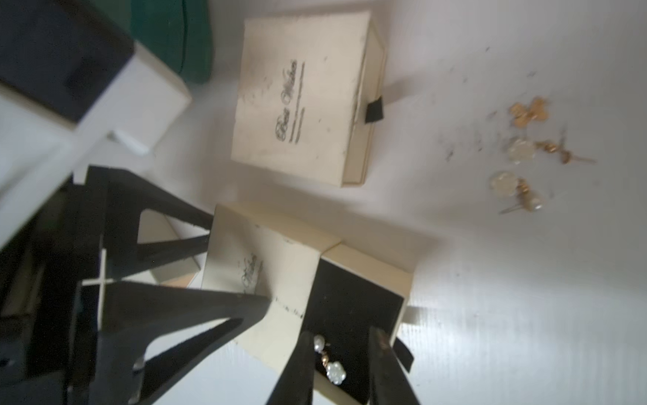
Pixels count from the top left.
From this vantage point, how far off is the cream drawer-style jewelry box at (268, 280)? Approximately 14.6 cm.
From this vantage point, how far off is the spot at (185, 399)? Approximately 22.8 cm.
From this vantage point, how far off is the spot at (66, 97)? Approximately 8.3 cm.
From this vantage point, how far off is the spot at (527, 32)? Approximately 11.9 cm.
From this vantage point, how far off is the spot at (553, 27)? Approximately 11.5 cm.
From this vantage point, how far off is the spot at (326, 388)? Approximately 13.0 cm.
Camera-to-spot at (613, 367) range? The depth is 11.0 cm.
